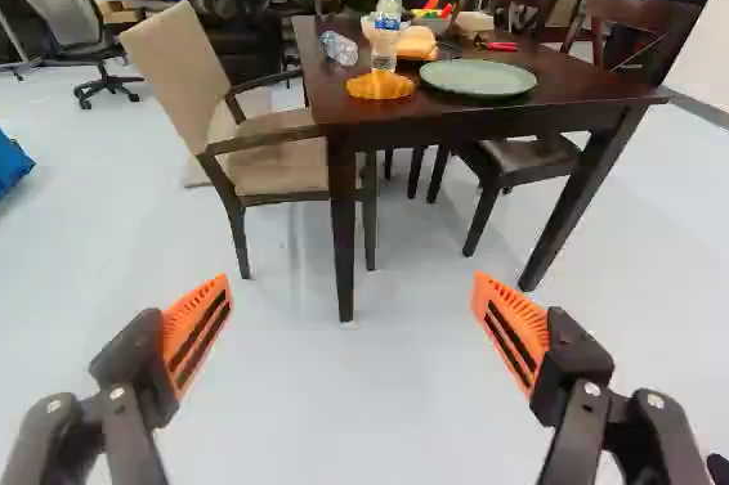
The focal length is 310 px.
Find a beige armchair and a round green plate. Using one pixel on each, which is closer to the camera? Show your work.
Beige armchair: at (271, 162), depth ≈ 94.1 cm
Round green plate: at (472, 77), depth ≈ 71.6 cm
Comparison: 71.6 < 94.1
Closer to the camera: round green plate
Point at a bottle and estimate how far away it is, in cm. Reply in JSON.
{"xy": [336, 46], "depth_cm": 79.4}
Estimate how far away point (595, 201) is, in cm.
152.3
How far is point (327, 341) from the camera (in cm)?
97.6
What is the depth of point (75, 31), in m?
2.150
